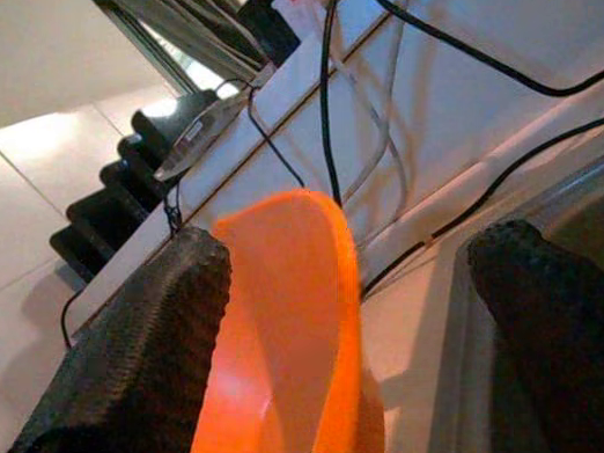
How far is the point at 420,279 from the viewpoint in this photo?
17.01 inches

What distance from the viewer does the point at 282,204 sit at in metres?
0.19

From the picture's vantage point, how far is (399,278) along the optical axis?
0.47 m

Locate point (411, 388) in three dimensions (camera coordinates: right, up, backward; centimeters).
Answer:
(7.1, -10.6, -30.6)

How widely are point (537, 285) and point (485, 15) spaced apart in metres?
0.37

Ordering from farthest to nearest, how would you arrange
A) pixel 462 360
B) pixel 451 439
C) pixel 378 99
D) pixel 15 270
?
pixel 15 270 → pixel 378 99 → pixel 462 360 → pixel 451 439

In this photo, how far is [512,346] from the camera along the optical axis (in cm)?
8.6

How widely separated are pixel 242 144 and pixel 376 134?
147 millimetres

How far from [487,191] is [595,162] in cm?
10.7

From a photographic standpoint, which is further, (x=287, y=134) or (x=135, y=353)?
(x=287, y=134)

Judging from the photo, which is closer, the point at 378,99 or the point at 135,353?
the point at 135,353

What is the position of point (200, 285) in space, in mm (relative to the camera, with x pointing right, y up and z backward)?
(-18, -10, -84)

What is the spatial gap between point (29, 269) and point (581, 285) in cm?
91.1

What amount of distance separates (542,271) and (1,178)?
997 millimetres

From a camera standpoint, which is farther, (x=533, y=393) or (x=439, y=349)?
(x=439, y=349)

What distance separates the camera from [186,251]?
3.42 inches

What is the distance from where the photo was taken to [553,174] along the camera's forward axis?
382 millimetres

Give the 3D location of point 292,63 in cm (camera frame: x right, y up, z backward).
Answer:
(-1.0, 15.7, -43.9)

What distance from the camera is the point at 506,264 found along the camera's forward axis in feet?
0.29

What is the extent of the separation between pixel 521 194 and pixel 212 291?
1.243 feet

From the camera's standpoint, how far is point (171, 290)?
0.08 metres

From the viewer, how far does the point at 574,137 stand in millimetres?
383

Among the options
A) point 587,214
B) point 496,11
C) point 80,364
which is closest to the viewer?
point 80,364
